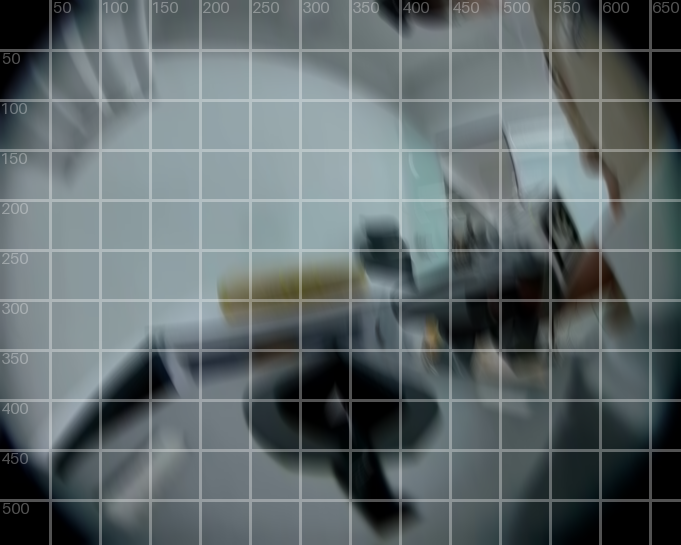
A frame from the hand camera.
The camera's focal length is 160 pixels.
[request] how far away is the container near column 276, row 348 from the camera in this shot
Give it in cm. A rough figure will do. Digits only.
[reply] 36
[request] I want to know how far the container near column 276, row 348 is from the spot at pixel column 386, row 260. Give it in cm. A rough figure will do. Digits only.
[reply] 84
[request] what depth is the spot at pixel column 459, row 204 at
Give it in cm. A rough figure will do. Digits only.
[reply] 313
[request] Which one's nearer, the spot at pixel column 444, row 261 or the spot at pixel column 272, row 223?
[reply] spot at pixel column 272, row 223
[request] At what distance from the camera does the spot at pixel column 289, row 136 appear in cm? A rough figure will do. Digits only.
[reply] 72
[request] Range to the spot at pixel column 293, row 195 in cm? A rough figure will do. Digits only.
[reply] 77
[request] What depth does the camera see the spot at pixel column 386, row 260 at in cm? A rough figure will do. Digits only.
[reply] 101
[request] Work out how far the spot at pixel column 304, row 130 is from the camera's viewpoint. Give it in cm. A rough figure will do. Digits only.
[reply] 76
